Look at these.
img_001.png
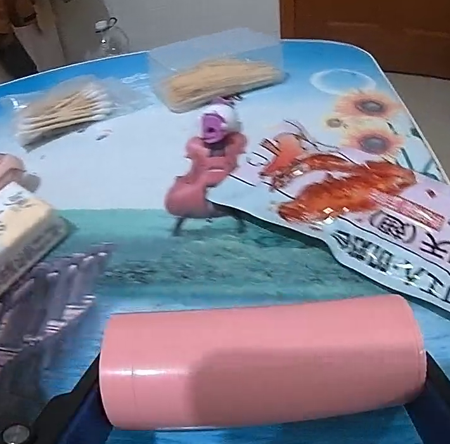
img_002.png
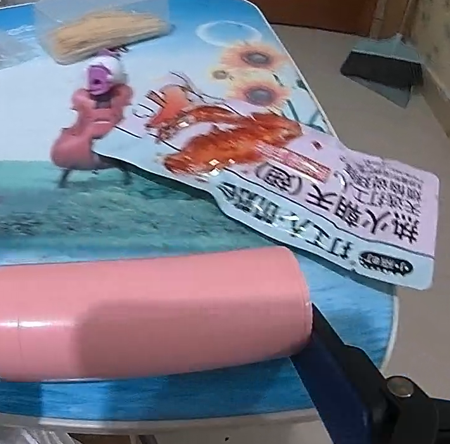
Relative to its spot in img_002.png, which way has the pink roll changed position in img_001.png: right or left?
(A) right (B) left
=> (A) right
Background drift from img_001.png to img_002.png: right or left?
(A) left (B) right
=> (A) left
